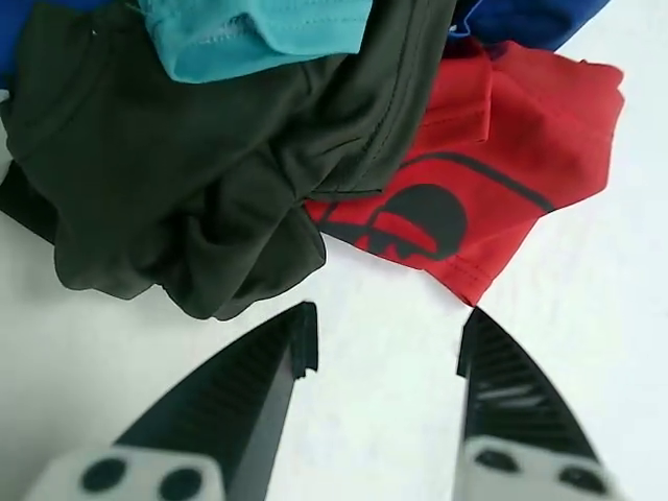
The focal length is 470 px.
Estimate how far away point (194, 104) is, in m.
0.16
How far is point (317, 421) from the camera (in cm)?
22.6
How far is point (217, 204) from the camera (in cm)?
17.0
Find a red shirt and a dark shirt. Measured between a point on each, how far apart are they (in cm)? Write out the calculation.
Red shirt: pixel (491, 168), depth ≈ 18.6 cm
Dark shirt: pixel (189, 188), depth ≈ 16.2 cm
Gap across the image ≈ 11.1 cm
Depth gap = 18.6 − 16.2 = 2.4 cm
Total distance = √(gap across the image² + depth gap²) = √(11.1² + 2.4²) = 11.4 cm
